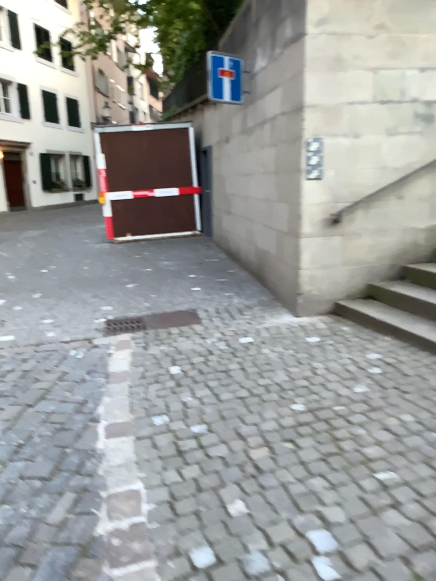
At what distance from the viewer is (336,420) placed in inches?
103

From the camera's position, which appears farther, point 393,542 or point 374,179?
point 374,179

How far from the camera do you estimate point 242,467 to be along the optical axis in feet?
7.41

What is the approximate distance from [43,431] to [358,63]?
3.84 meters

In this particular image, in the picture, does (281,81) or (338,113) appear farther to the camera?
(281,81)

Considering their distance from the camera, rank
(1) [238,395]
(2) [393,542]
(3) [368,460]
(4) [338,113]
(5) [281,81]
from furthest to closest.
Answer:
(5) [281,81], (4) [338,113], (1) [238,395], (3) [368,460], (2) [393,542]

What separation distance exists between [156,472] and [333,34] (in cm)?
380

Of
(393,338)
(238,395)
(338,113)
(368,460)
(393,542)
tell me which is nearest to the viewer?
(393,542)

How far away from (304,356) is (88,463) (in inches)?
70.4

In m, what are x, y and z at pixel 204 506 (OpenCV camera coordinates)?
(-0.05, 0.93, 2.01)

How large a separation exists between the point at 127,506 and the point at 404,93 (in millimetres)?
4037

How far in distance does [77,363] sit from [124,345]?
1.57 feet

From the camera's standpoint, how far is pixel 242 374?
132 inches

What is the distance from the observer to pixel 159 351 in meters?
3.92

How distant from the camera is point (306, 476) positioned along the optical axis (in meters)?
2.14

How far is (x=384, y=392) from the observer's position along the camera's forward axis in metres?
2.90

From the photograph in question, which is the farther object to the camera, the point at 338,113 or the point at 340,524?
the point at 338,113

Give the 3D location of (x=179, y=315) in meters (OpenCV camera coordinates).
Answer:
(-0.39, 0.32, 4.93)

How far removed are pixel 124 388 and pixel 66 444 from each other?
2.37ft

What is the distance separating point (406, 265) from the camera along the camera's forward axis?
15.0 feet

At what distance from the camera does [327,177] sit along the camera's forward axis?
4344 mm

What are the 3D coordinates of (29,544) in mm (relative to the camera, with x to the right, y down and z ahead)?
(-730, 1015, 1864)

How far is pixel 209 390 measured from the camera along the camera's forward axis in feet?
10.3
